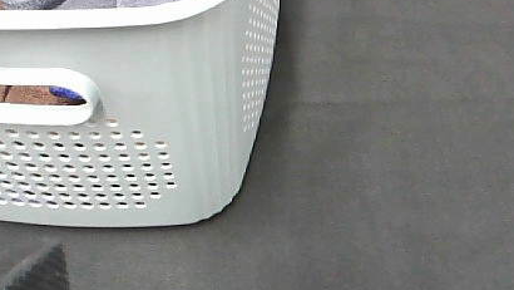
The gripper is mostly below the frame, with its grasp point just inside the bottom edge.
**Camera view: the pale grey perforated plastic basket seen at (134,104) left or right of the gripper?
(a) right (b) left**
b

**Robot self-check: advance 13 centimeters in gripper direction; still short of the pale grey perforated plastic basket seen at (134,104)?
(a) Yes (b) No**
a

